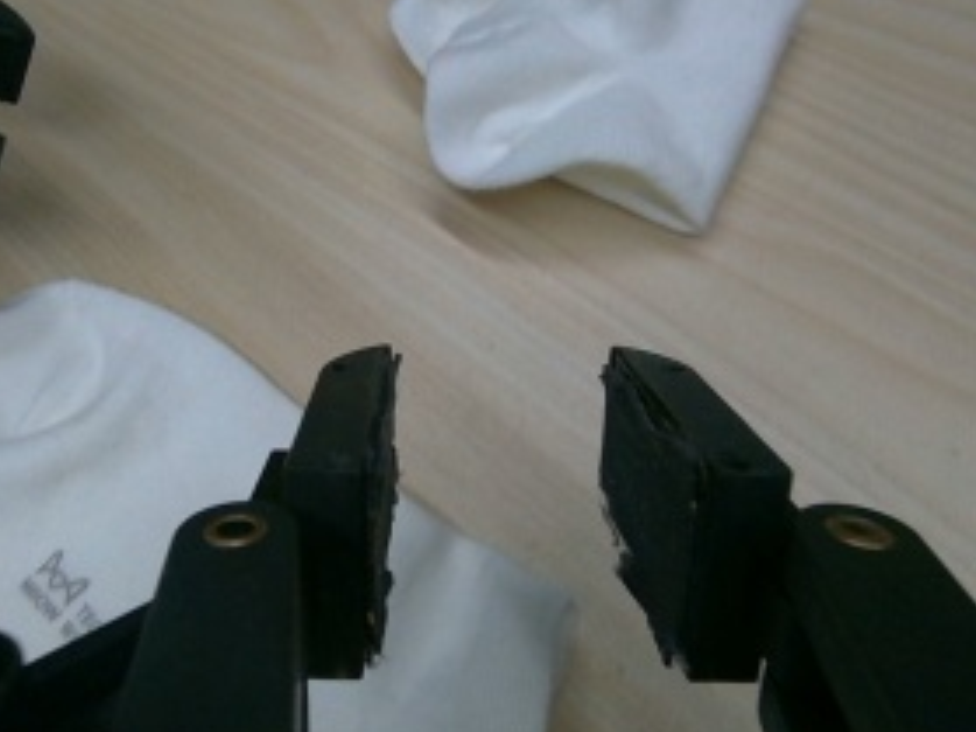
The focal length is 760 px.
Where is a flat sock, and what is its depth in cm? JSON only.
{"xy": [603, 75], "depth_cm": 18.9}
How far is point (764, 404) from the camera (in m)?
0.162
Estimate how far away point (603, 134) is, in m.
0.175
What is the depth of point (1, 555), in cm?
16.1
